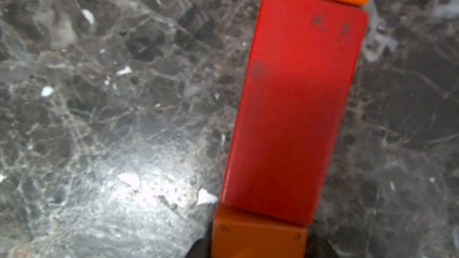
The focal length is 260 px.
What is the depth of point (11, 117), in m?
0.094
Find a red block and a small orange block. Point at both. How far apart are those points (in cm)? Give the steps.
Red block: at (308, 29), depth ≈ 7.0 cm
Small orange block: at (257, 244), depth ≈ 8.1 cm
Difference across the image ≈ 6.1 cm
Depth difference = 8.1 - 7.0 = 1.1 cm
Total distance = √(difference across the image² + depth difference²) = √(6.1² + 1.1²) = 6.2 cm
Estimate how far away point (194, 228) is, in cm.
9.8
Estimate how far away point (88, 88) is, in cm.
9.1
